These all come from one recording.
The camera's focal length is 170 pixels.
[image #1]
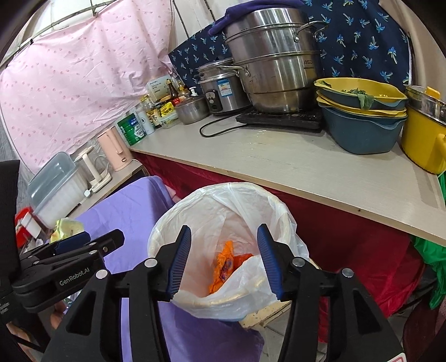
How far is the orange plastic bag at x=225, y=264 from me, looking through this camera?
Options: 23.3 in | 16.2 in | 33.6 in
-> 16.2 in
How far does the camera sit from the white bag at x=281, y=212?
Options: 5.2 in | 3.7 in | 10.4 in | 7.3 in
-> 10.4 in
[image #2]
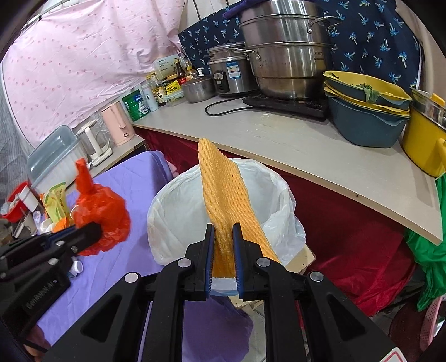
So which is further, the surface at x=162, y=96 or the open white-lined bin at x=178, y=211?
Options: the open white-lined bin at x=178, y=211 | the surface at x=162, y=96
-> the surface at x=162, y=96
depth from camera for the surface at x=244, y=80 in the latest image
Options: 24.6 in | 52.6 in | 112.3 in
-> 24.6 in
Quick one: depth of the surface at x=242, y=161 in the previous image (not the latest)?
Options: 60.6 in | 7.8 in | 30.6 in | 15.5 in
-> 15.5 in
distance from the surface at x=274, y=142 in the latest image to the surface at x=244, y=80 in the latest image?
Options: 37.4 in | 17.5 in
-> 17.5 in
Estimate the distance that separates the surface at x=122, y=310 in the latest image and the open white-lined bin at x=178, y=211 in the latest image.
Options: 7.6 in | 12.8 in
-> 12.8 in
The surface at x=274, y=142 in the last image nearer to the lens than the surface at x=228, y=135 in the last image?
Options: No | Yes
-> Yes
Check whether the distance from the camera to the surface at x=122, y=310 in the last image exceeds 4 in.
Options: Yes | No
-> No
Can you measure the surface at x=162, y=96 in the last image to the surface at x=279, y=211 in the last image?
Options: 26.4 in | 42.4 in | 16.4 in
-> 42.4 in
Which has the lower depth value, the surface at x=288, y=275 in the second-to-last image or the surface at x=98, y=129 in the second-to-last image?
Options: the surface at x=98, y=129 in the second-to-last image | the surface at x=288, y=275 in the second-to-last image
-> the surface at x=288, y=275 in the second-to-last image
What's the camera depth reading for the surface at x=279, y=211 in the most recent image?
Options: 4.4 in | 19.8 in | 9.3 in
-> 9.3 in
